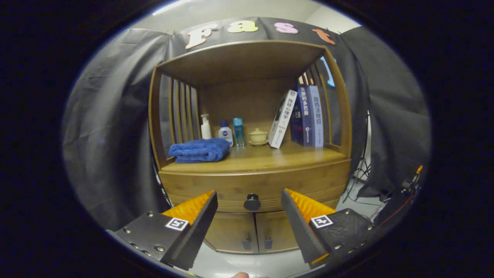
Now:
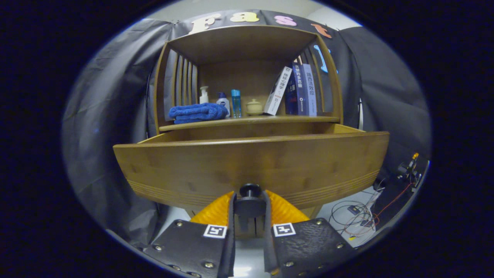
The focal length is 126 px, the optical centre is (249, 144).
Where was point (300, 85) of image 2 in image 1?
[306, 113]
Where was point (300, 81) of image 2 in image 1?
[306, 107]
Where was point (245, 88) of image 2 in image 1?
[248, 112]
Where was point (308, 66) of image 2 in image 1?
[315, 89]
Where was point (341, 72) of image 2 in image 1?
[348, 84]
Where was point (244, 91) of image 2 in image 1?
[247, 116]
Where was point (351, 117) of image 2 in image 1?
[359, 133]
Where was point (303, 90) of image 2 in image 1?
[309, 118]
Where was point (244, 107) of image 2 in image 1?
[248, 136]
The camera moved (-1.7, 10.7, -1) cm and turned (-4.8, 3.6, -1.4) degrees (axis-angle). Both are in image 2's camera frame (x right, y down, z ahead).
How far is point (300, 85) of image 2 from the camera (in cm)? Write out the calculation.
In image 1: (306, 113)
Lens distortion: too large to triangulate
Depth by eye ≈ 42.5 cm
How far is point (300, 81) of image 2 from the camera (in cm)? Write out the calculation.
In image 1: (306, 107)
Lens distortion: too large to triangulate
Depth by eye ≈ 41.9 cm
